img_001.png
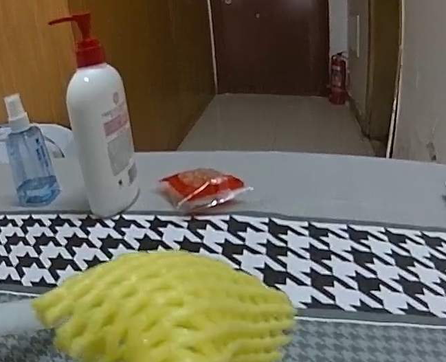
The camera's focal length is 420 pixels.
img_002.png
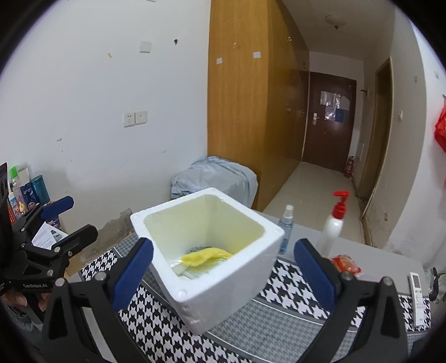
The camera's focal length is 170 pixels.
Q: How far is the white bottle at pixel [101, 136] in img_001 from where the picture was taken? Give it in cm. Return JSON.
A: {"result_cm": 37.1}
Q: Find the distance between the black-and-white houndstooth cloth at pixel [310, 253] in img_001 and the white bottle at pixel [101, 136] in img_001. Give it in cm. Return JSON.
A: {"result_cm": 20.8}
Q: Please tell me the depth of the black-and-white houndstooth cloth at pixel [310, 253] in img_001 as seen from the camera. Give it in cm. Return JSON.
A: {"result_cm": 33.4}
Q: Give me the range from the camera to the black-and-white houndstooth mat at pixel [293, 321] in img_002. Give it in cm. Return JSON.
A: {"result_cm": 22.6}
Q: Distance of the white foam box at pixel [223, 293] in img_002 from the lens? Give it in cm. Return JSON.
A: {"result_cm": 17.6}
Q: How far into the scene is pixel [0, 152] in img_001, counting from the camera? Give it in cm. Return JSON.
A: {"result_cm": 133.3}
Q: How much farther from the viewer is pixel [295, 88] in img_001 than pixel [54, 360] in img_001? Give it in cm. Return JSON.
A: {"result_cm": 358.3}
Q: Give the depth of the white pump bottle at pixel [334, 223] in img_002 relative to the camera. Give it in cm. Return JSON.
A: {"result_cm": 27.1}
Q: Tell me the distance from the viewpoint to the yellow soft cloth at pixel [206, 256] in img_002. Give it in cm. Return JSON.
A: {"result_cm": 23.3}
